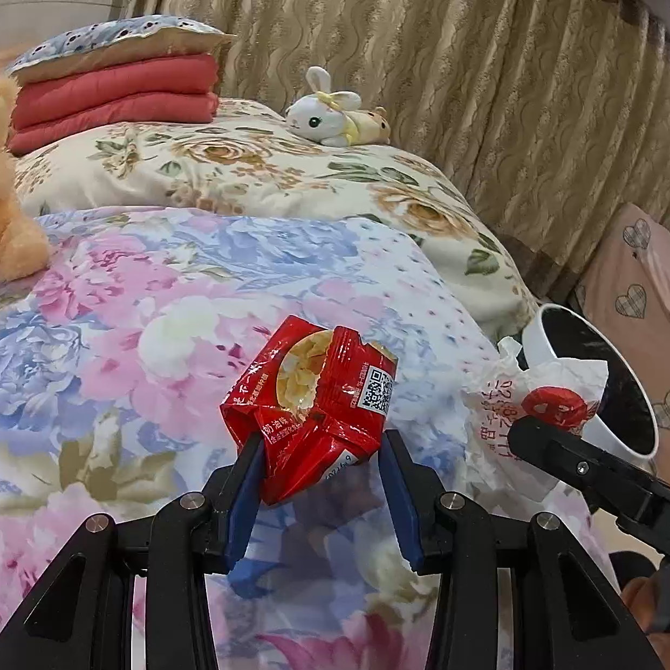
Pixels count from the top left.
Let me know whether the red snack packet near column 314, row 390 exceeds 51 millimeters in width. Yes
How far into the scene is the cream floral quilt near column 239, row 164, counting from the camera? It's roughly 451 millimeters from the lens.
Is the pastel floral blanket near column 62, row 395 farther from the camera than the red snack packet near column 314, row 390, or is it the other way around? The pastel floral blanket is further.
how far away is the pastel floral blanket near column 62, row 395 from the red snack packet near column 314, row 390 They're about 154 millimeters apart.
